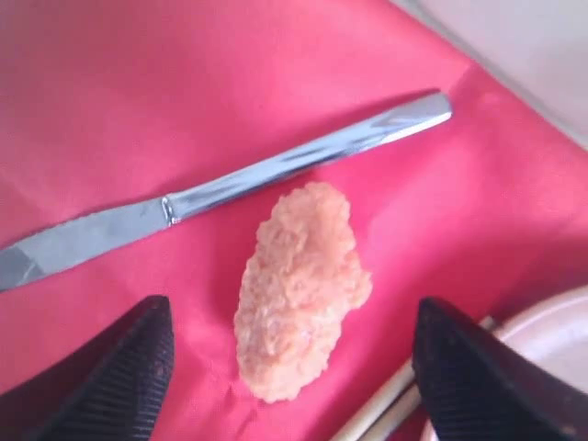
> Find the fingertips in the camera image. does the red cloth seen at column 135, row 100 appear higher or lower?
higher
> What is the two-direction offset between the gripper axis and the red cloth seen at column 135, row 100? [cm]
left 6.1cm and up 4.9cm
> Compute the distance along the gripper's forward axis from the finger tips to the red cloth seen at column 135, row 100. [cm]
7.9cm
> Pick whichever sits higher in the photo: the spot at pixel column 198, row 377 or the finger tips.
the finger tips
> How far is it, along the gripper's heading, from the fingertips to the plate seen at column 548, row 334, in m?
0.018m
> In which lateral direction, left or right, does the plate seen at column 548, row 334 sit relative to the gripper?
right
